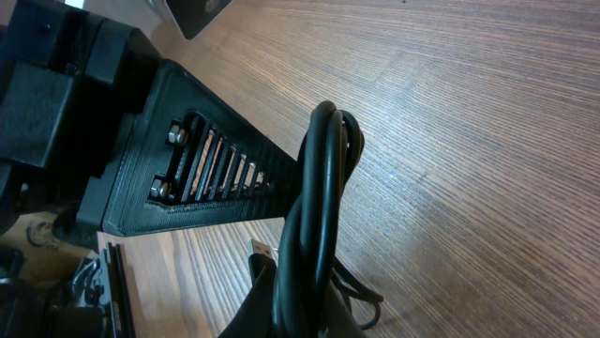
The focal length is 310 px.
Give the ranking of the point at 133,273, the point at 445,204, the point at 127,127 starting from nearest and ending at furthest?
the point at 127,127
the point at 445,204
the point at 133,273

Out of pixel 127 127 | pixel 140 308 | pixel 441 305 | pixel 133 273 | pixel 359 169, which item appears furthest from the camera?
pixel 133 273

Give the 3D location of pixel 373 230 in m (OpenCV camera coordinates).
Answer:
(0.061, 0.050, 0.244)

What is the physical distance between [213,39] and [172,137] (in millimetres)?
552

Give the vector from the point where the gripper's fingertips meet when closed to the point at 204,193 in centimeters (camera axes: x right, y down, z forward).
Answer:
(-3.6, -2.5, 2.5)

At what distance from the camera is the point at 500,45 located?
0.24 metres

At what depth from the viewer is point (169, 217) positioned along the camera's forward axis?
0.11 meters

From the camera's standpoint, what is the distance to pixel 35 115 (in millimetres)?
88

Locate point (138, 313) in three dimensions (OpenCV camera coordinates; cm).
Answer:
(-20.7, 18.9, 39.3)

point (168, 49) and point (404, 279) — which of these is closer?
point (404, 279)

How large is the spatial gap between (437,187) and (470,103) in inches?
2.84

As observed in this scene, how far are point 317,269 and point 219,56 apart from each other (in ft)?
1.78

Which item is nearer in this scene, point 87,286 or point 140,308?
point 140,308

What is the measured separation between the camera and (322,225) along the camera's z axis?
7.4cm

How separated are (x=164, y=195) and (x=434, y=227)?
0.18 metres

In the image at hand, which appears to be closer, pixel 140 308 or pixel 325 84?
pixel 325 84

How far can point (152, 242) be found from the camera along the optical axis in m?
0.44

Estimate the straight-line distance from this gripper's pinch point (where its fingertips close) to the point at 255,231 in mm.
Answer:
235

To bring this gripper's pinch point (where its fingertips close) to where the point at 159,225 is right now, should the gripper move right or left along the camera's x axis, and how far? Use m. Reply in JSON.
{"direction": "left", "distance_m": 0.050}

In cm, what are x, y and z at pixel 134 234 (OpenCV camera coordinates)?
(-5.9, 2.4, 10.9)

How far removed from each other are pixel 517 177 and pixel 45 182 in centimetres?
24.8

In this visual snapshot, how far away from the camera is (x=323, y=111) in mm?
81

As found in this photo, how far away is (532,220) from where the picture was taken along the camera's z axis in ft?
0.61

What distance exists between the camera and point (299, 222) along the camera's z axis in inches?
3.01

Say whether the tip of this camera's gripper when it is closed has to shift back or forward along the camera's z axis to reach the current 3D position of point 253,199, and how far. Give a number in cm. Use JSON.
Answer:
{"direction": "forward", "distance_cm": 2.8}

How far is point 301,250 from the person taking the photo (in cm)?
7.4

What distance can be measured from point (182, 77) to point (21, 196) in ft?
0.20
